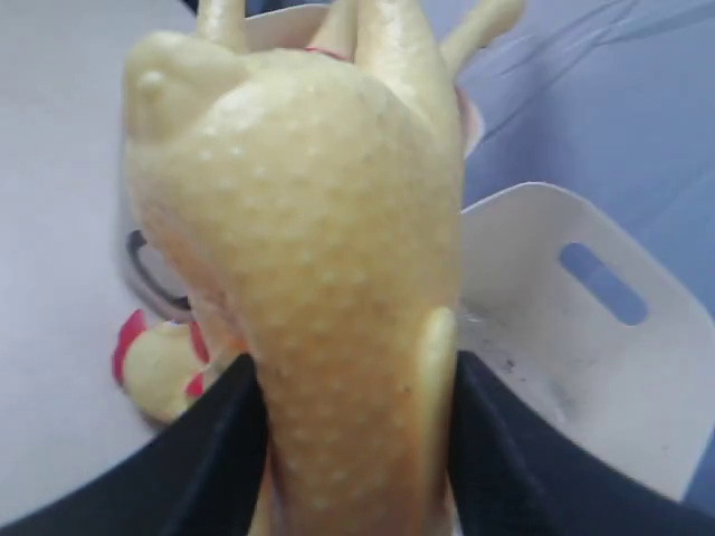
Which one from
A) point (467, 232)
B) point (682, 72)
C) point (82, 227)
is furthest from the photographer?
point (682, 72)

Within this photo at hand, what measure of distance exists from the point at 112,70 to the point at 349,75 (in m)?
0.496

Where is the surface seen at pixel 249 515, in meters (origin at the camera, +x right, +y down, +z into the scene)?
(-0.019, 0.049, 0.100)

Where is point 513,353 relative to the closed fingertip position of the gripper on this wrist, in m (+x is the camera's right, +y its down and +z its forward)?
(0.135, 0.061, 0.350)

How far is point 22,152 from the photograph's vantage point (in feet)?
1.399

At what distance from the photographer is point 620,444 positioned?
37.7 centimetres

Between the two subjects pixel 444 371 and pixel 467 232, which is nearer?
pixel 444 371

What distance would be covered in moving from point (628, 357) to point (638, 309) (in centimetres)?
4.1

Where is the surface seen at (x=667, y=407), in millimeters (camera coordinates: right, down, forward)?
(201, 105, 359)

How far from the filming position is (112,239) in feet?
1.331

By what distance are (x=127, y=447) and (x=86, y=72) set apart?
13.85 inches

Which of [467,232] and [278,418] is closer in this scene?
[278,418]

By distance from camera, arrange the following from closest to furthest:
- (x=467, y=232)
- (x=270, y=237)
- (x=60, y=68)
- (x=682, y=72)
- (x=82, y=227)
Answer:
(x=270, y=237) → (x=467, y=232) → (x=82, y=227) → (x=682, y=72) → (x=60, y=68)

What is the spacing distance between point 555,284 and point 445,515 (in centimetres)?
37.1

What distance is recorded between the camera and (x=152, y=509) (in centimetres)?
6.4

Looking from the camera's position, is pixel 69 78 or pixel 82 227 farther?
pixel 69 78

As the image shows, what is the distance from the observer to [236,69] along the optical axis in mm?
98

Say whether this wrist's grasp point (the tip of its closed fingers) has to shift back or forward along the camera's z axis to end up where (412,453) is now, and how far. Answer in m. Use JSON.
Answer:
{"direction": "back", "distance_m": 0.019}

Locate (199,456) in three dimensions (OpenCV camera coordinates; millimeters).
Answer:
(-22, 30, 78)

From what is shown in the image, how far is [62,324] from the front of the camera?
0.353 metres

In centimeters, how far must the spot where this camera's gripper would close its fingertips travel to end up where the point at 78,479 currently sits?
25.5

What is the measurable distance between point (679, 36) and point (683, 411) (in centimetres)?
30.1

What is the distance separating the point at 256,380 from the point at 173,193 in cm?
3.7

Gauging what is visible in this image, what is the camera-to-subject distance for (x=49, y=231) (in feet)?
1.284

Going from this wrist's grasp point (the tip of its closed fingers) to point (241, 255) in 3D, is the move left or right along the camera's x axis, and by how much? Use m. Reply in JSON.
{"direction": "left", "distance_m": 0.019}

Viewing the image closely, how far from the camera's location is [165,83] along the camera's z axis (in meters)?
0.093

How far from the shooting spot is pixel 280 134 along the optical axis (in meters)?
0.093
